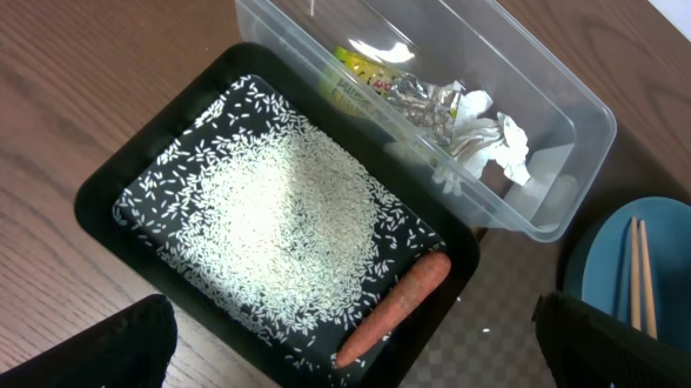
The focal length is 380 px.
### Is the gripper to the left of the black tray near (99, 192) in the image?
No.

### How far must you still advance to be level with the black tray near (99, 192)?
About 17.4 cm.

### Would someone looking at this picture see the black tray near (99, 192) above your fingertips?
Yes.

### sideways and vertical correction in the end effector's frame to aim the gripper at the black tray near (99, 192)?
18.6 cm to the left, 6.0 cm down.

